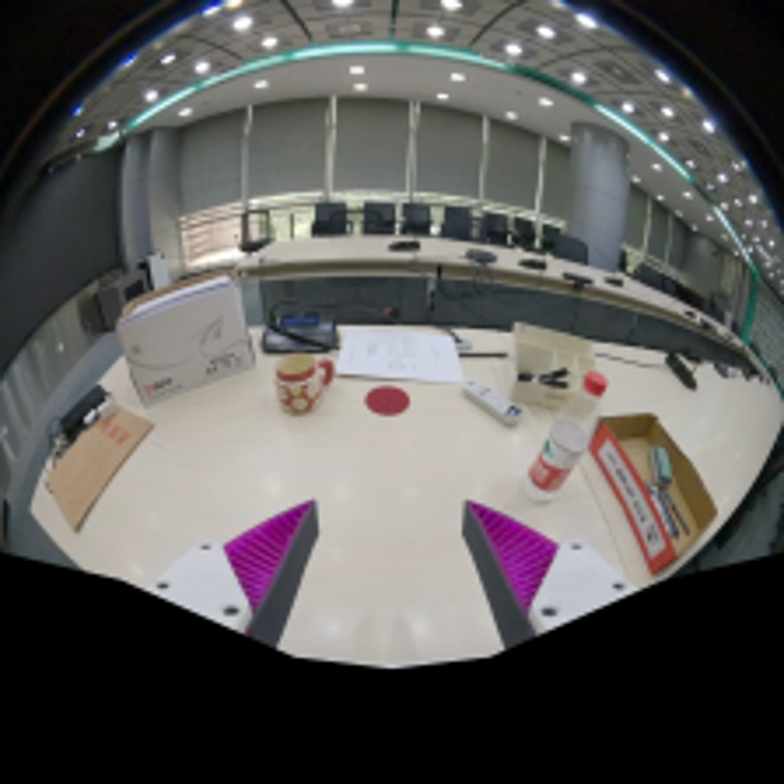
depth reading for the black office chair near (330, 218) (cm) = 391.4
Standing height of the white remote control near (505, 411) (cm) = 2.6
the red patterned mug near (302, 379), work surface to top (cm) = 9.4
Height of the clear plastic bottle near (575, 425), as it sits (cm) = 22.4
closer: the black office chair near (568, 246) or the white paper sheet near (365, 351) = white paper sheet
